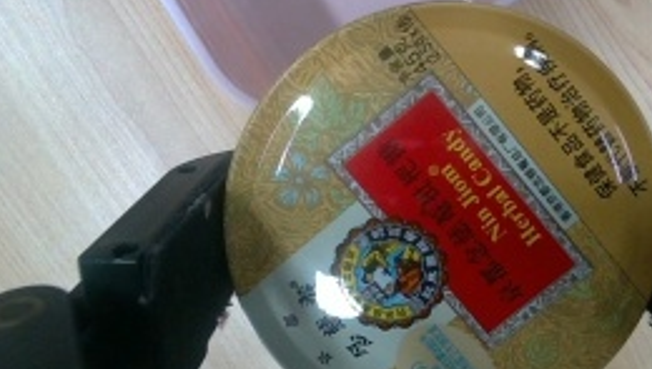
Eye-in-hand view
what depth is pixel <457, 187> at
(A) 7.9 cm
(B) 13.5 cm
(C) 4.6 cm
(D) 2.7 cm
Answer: A
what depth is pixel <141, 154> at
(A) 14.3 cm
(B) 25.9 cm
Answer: B
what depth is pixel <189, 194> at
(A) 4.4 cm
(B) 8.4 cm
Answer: B
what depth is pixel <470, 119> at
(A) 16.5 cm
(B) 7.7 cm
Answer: B
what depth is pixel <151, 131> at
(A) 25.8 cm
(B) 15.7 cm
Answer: A
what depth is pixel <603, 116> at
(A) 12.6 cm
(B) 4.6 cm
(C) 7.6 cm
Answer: C
